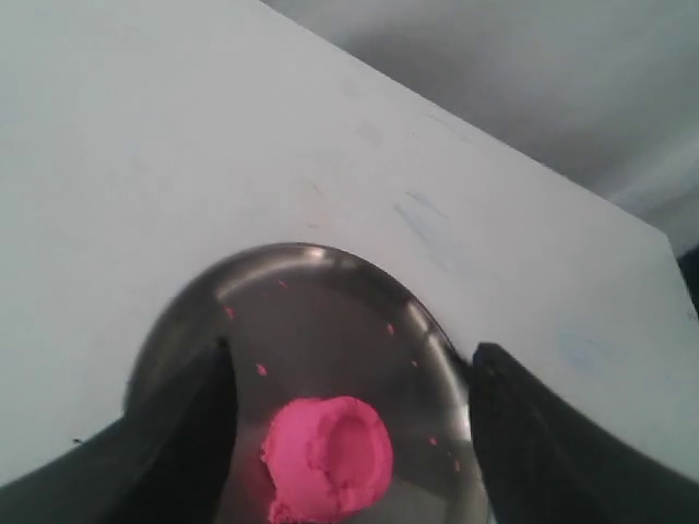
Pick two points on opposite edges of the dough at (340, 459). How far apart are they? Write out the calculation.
True span: about 7.7 cm
Edges: (262, 462), (393, 458)
Span in pixels = sqrt((393 - 262)^2 + (462 - 458)^2) = 131 px
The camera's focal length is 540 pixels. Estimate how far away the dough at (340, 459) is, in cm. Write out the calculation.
Distance = focal length * true span / span in pixels = 540 * 7.7 / 131 = 31.7 cm
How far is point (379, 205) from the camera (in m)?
0.509
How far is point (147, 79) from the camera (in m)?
0.426
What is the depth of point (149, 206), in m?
0.364
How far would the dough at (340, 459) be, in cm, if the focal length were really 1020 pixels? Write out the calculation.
Distance = focal length * true span / span in pixels = 1020 * 7.7 / 131 = 60.0 cm
